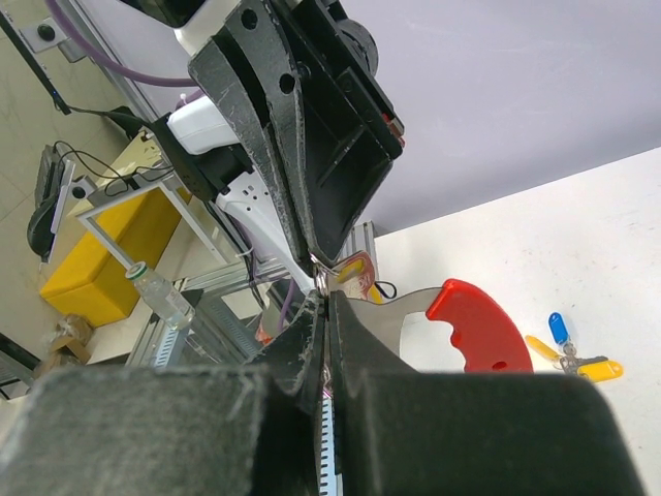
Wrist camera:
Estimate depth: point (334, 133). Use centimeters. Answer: roughly 19.9 cm
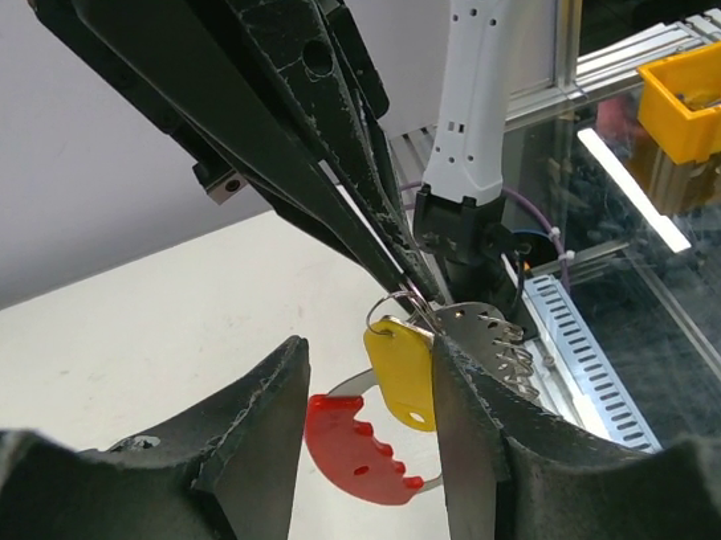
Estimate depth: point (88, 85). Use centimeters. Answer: roughly 63.2 cm
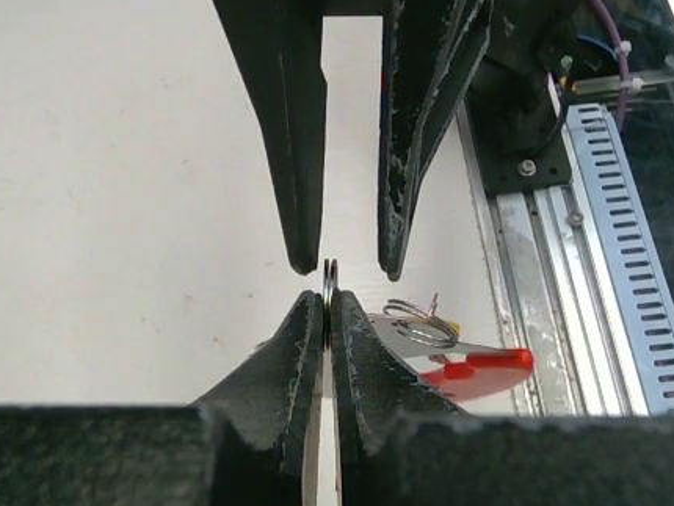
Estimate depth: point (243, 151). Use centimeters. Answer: roughly 53.6 cm
